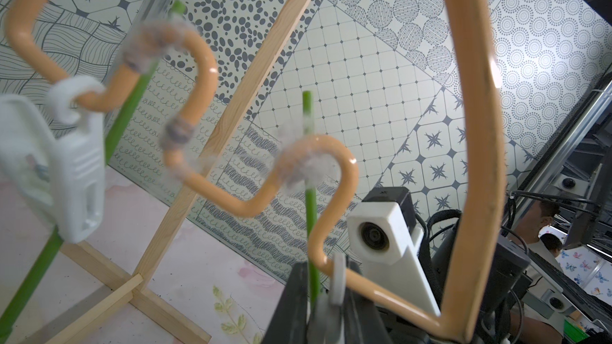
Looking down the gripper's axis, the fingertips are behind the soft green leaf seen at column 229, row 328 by 16.6cm.
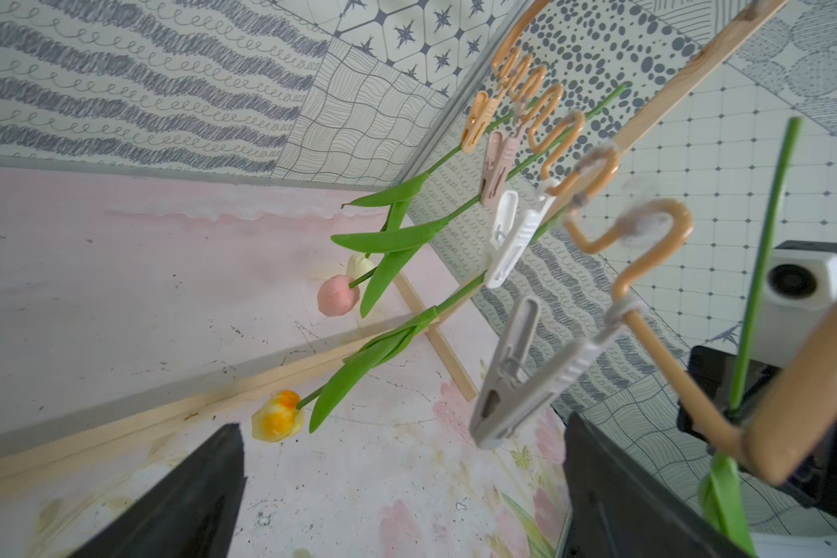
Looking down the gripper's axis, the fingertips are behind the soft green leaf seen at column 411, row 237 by 19.9cm.
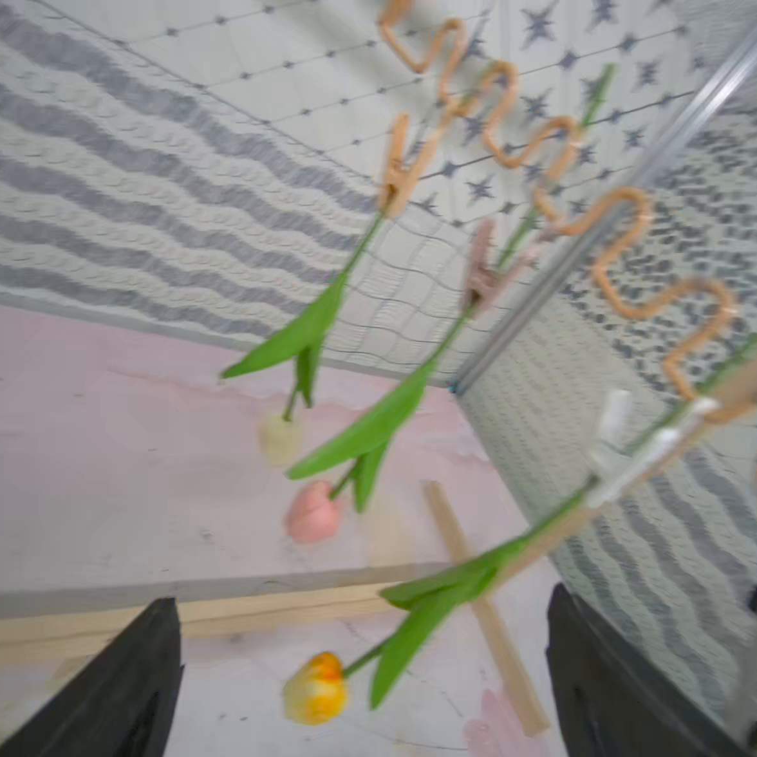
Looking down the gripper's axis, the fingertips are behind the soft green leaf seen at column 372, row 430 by 11.1cm.
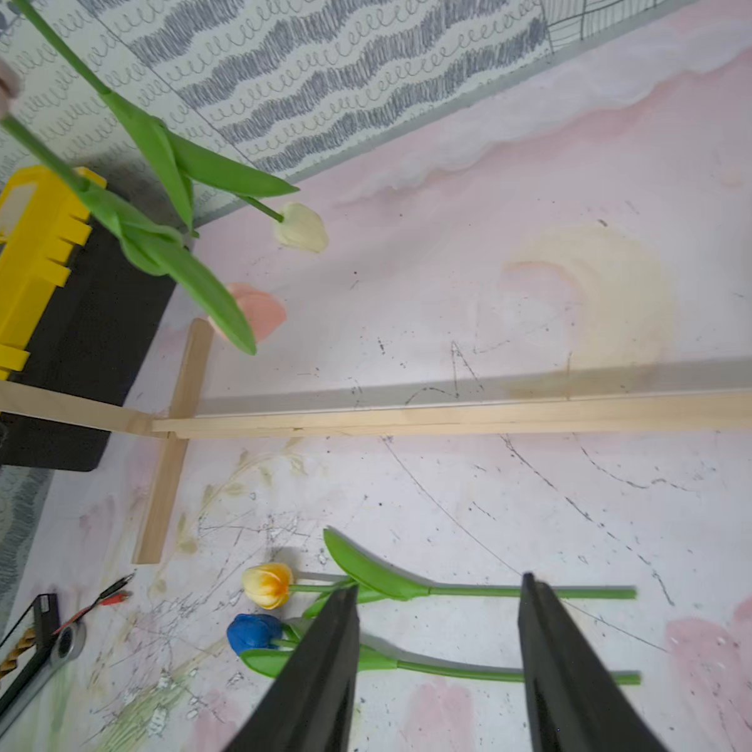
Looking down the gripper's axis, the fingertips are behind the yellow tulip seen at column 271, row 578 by 18.0cm.
